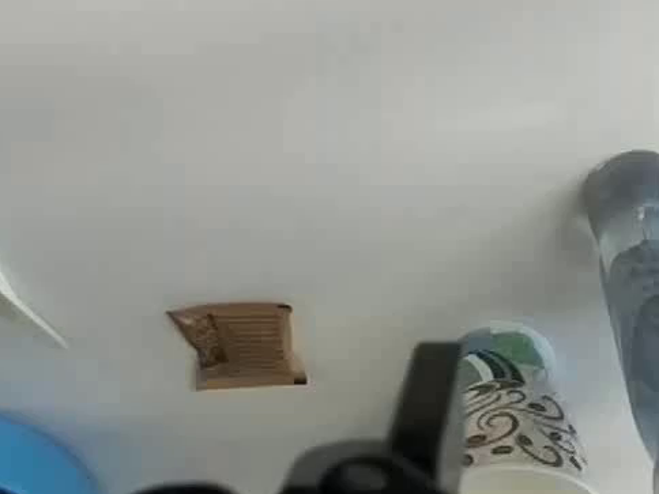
1. How far does the camera sit from pixel (x=463, y=30) in cm? No need to be exact. Say it as you would aloud.
forty centimetres
2. Can you tell how much farther the camera is from pixel (x=136, y=462) than from pixel (x=415, y=493) in cm? No need to be exact. Say it as you would aloud.
forty-three centimetres
3. How far away from the viewer does pixel (x=441, y=218) sit in cm? No need to be exact. Say it as you would aloud.
forty-four centimetres
4. Find the distance between pixel (x=347, y=385) and the camera. Measure in cm. No need to be exact. Say it as you would aloud.
fifty centimetres
